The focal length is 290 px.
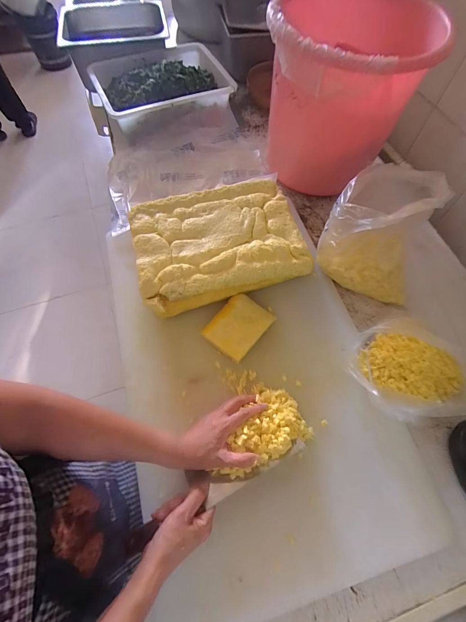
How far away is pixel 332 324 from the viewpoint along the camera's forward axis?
594mm

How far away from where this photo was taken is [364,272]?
2.048 ft

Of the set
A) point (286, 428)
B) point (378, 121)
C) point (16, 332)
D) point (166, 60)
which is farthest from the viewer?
point (16, 332)

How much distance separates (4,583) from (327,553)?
0.433 meters

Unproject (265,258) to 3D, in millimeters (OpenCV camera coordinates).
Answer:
(64, -105, 583)

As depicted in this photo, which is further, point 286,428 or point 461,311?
point 461,311

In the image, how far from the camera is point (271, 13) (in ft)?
1.865

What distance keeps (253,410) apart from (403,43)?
2.929 ft

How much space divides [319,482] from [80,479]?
37.8 cm

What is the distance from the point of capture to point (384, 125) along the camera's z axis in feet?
2.159

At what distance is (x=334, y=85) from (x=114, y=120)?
2.180ft

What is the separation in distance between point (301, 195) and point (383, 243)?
1.033ft

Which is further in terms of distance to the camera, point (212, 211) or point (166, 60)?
point (166, 60)

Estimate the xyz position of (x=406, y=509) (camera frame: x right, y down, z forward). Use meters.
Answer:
(0.293, 0.334, 0.493)

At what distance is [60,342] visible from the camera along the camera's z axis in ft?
5.709

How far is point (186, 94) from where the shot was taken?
87.1 centimetres

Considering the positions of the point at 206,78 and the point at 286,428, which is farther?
the point at 206,78

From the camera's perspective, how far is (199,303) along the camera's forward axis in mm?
594

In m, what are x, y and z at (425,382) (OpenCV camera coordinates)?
(0.350, 0.131, 0.533)

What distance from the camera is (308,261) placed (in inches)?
23.30

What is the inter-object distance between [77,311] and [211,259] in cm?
153.6

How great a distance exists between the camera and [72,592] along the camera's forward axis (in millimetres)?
326

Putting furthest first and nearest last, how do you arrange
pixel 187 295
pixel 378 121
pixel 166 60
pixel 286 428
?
1. pixel 166 60
2. pixel 378 121
3. pixel 187 295
4. pixel 286 428
